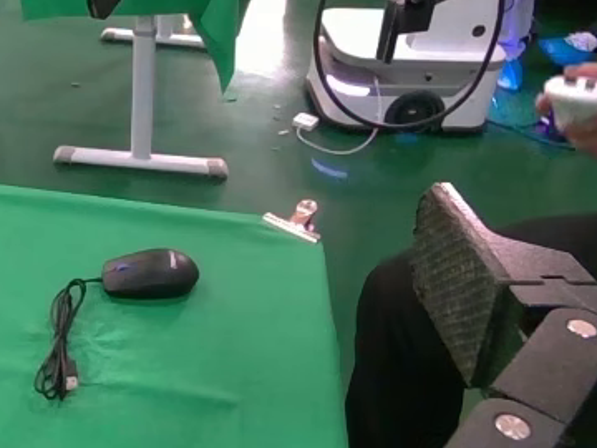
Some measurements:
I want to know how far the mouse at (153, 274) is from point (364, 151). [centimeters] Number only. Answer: 193.1
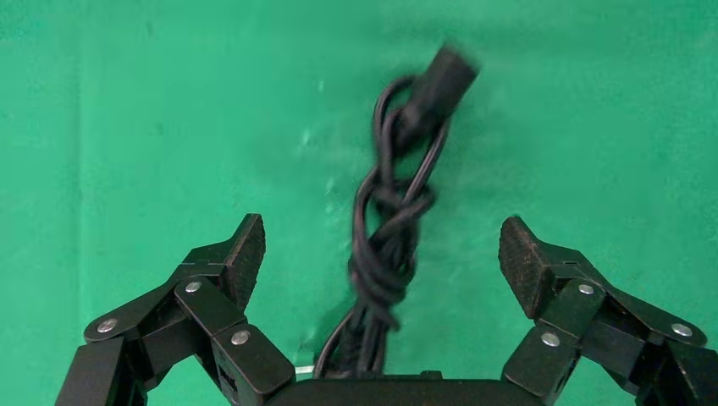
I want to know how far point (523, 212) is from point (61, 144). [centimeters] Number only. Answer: 27.8
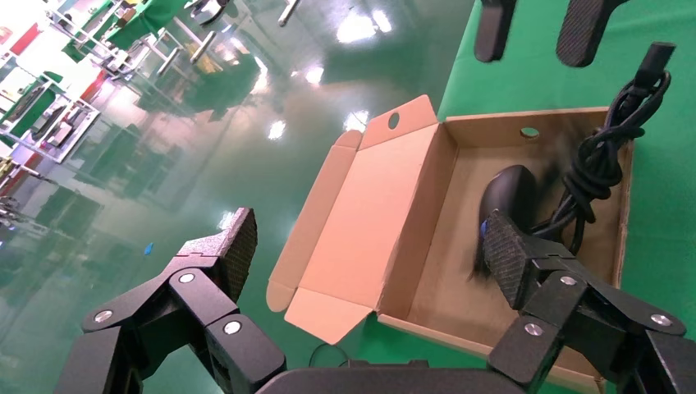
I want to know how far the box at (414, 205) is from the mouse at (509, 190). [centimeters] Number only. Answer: 9.8
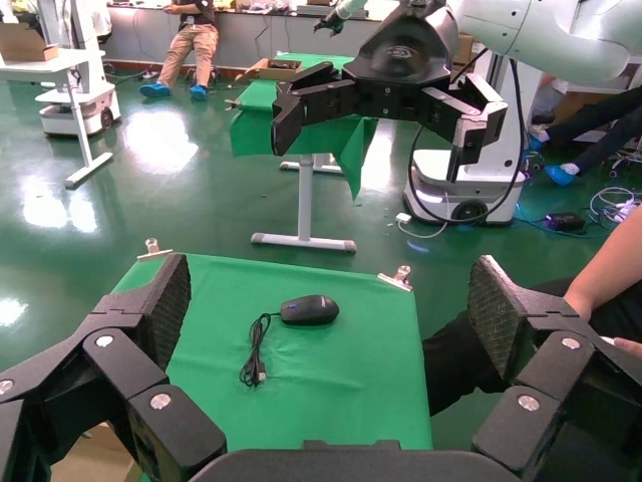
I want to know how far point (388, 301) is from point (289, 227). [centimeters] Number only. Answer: 179.9
